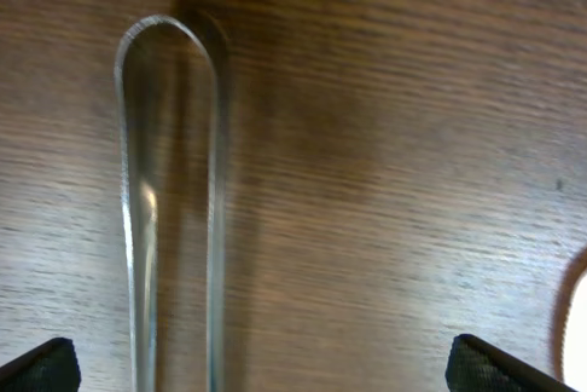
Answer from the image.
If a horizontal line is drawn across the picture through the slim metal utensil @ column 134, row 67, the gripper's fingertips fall below it.
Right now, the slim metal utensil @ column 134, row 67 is 3in from the gripper tips.
